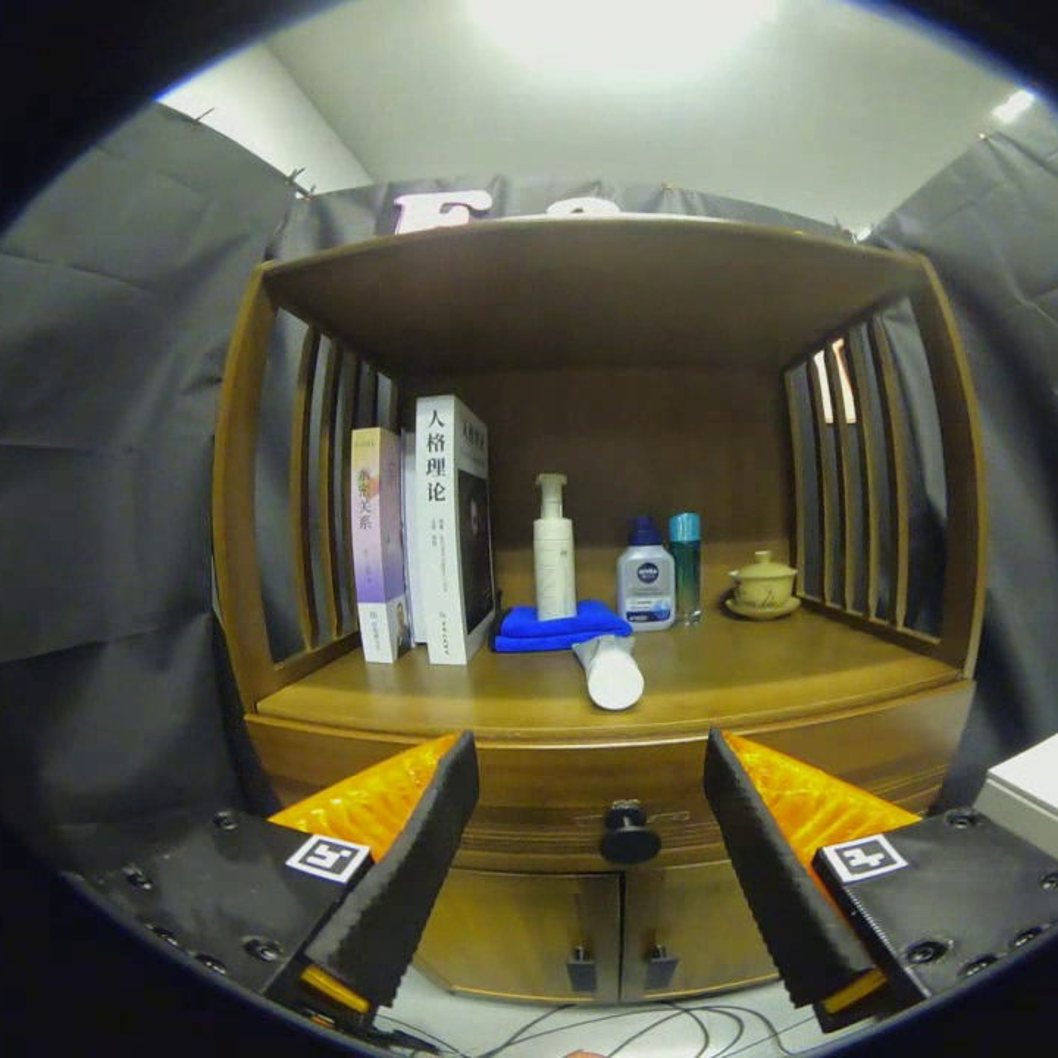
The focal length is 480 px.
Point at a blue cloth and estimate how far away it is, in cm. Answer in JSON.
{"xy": [528, 634], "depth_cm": 44.3}
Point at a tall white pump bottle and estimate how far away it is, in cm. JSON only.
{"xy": [554, 556], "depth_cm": 50.3}
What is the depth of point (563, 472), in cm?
60.1
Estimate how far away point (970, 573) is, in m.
0.28
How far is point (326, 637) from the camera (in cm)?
40.4
